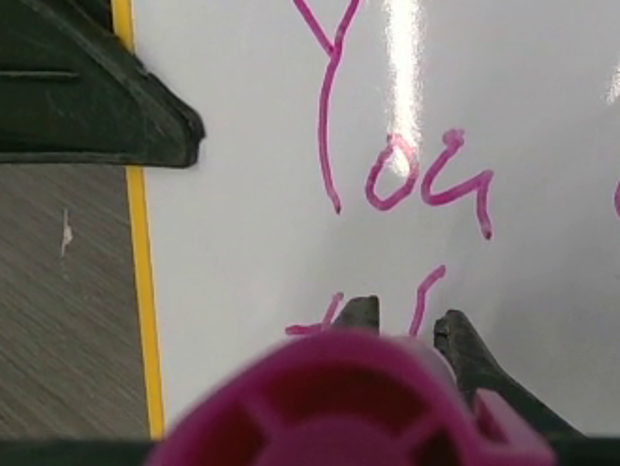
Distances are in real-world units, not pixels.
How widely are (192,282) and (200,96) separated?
57 mm

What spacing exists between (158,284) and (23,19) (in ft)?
0.27

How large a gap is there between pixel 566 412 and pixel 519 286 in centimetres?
3.3

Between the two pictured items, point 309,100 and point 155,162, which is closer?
point 309,100

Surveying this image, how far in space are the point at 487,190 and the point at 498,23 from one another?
37mm

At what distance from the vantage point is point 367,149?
0.18 meters

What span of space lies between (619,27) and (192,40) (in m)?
0.11

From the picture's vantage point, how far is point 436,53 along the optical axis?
160mm

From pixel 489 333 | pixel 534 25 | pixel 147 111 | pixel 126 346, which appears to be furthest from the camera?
pixel 126 346

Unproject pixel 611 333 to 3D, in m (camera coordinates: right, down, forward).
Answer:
(0.067, 0.023, 0.157)

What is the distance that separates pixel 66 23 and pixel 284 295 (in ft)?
0.30

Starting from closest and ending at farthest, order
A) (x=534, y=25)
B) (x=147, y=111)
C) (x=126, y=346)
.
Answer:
(x=534, y=25) < (x=147, y=111) < (x=126, y=346)

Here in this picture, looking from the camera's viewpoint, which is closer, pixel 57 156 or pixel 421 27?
pixel 421 27

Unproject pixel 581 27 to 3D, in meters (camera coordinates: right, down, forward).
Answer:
(0.054, -0.041, 0.141)

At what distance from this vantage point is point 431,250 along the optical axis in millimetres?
176

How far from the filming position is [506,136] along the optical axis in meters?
0.16

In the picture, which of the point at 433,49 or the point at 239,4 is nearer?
the point at 433,49

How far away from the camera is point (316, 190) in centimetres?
19.0

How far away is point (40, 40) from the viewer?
0.20m

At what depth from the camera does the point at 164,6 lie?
0.652ft

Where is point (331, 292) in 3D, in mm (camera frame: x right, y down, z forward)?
(6, 16, 198)

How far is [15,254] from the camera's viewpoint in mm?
391

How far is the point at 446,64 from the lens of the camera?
0.525 ft
